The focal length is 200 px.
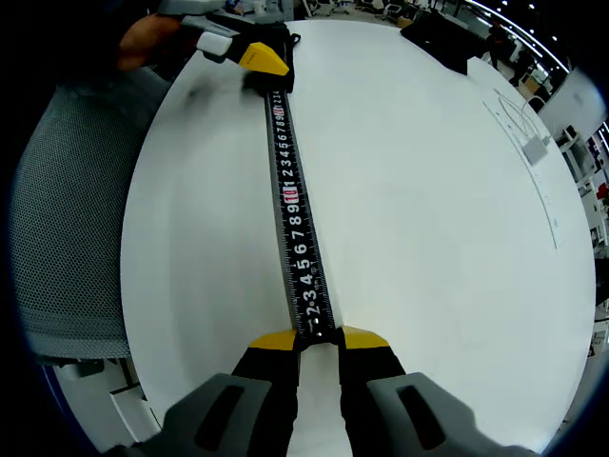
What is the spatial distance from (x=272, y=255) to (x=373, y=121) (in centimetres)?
16.3

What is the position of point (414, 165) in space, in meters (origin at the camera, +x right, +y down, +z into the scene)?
(0.094, -0.063, 0.162)

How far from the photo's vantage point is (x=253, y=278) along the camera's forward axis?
0.134m

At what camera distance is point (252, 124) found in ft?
0.578

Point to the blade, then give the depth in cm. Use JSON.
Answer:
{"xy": [292, 205], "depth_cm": 13.6}

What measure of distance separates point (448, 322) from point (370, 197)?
120 millimetres

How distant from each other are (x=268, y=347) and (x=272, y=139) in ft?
0.506

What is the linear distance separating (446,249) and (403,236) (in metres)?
0.042

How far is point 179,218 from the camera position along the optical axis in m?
0.147

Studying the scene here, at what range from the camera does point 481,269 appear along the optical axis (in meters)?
0.134

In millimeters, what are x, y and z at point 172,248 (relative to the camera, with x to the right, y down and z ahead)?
(-117, 12, 140)

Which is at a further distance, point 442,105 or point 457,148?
point 442,105

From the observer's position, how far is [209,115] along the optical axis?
0.606ft

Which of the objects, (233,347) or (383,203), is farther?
(383,203)

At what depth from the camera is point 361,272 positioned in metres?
0.135

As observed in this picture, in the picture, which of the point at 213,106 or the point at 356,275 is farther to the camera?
the point at 213,106

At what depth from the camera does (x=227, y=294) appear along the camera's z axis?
130 millimetres

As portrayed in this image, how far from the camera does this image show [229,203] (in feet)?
0.494
